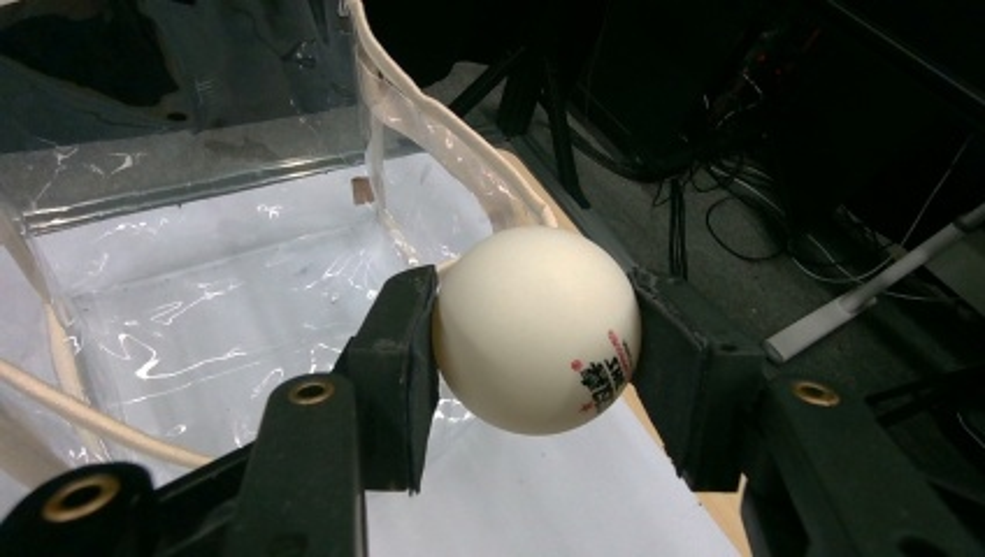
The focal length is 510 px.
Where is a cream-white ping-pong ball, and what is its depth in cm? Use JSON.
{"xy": [535, 326], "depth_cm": 8.0}
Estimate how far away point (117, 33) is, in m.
0.277
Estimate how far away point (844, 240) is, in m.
1.617
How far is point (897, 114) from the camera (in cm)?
114.2
